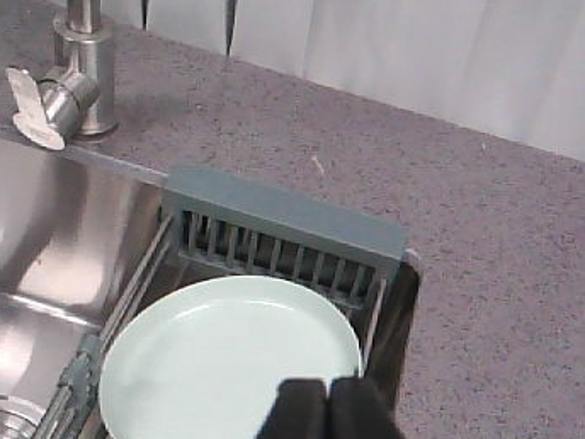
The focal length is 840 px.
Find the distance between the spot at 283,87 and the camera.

763 millimetres.

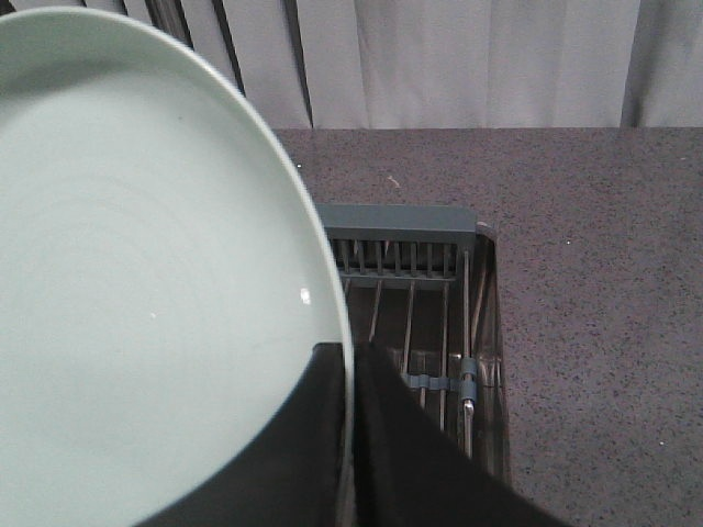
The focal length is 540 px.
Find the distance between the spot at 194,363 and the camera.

155 millimetres.

